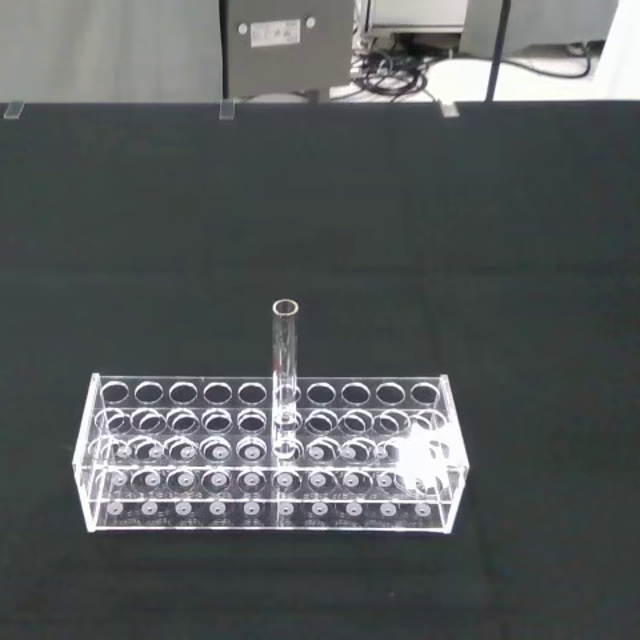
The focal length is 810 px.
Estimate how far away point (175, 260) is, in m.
0.788
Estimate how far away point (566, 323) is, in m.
0.722
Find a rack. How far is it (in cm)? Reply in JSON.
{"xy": [271, 460], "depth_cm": 54.8}
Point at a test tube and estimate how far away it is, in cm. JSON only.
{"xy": [286, 354], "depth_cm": 52.3}
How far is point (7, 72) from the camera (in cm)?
149.6
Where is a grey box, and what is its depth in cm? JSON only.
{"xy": [288, 40], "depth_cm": 204.5}
